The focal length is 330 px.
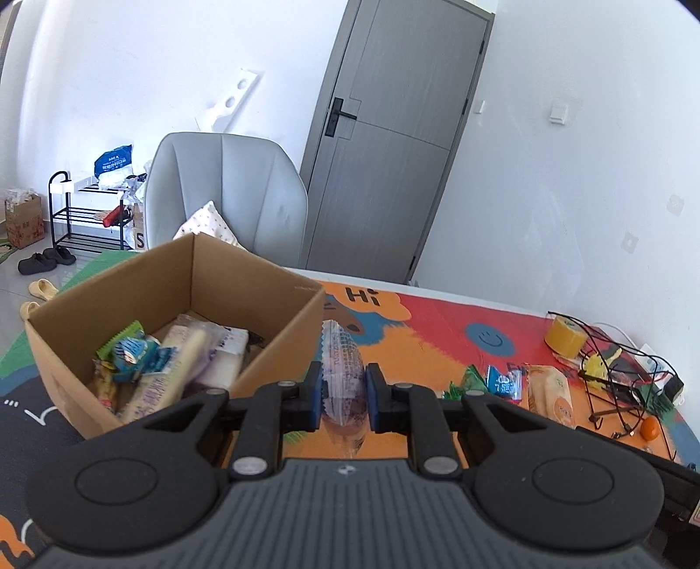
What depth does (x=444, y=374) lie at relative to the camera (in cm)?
37.5

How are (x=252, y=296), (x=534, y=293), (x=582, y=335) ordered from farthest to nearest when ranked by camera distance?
1. (x=534, y=293)
2. (x=582, y=335)
3. (x=252, y=296)

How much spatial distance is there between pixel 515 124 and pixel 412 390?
1576 millimetres

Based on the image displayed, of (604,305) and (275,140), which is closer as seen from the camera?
(604,305)

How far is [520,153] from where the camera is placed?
118.4 centimetres

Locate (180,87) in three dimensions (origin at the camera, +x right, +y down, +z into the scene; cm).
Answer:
(-90.6, -113.2, 135.6)

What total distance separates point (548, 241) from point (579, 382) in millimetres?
747

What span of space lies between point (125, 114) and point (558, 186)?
2195 mm

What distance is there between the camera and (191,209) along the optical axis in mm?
735

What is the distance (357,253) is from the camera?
2.02m

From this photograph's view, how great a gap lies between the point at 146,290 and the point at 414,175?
1.80m

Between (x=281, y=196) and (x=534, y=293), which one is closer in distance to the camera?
(x=281, y=196)

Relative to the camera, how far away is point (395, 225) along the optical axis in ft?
6.45

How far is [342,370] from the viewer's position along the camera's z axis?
0.437 feet

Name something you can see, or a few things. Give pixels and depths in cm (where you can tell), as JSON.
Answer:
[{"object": "grey door", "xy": [394, 131], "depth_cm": 166.6}, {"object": "clear-wrapped purple snack packet", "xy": [344, 363]}, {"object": "grey chair", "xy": [228, 193], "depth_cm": 81.1}, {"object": "open cardboard box", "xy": [280, 346], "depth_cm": 20.5}]

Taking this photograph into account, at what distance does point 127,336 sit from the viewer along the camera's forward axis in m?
0.23

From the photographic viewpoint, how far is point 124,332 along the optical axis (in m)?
0.23

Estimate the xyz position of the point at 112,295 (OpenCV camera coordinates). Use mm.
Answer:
(-189, 2, 215)
